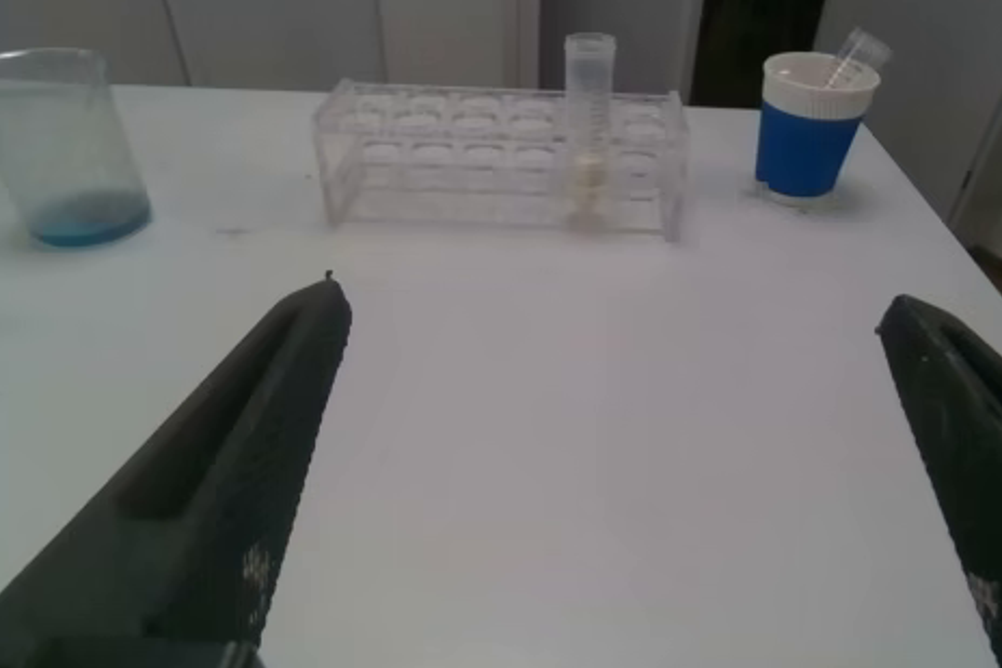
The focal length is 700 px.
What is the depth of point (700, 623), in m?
0.27
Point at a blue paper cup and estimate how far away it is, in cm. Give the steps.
Location: (808, 126)
Endpoints: (810, 197), (823, 55)
Apparent size = √((823 - 810)² + (197 - 55)²) = 143 px
Real size ≈ 10.2 cm
Distance = focal length · real size / apparent size = 700 · 10.2 / 143 = 49.9 cm
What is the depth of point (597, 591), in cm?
27.4
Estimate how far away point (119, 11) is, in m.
1.29
